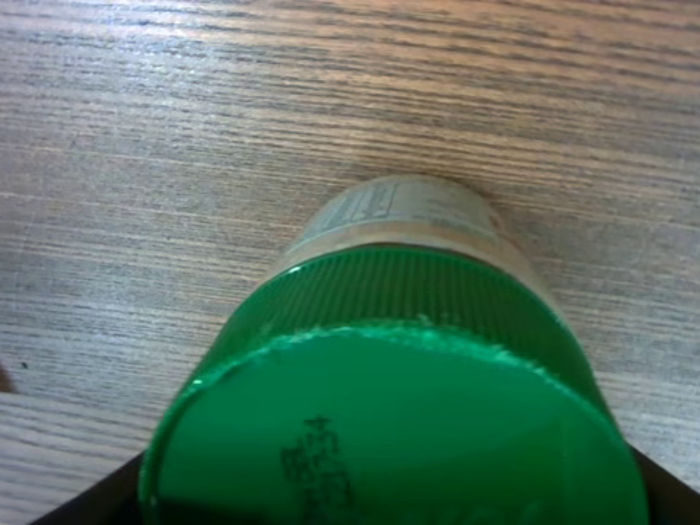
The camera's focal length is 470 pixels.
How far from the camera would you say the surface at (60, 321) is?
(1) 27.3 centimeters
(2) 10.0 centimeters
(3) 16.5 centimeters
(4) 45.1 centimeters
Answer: 3
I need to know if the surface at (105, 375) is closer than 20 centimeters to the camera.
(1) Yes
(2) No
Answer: 1
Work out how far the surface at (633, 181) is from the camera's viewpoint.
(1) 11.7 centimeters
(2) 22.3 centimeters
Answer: 1
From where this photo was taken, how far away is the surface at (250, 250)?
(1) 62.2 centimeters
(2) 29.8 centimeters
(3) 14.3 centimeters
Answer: 3
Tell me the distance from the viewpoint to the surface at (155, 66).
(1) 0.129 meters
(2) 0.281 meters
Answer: 1
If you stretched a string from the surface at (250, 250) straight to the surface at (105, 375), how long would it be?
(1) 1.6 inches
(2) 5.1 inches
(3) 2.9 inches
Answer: 3
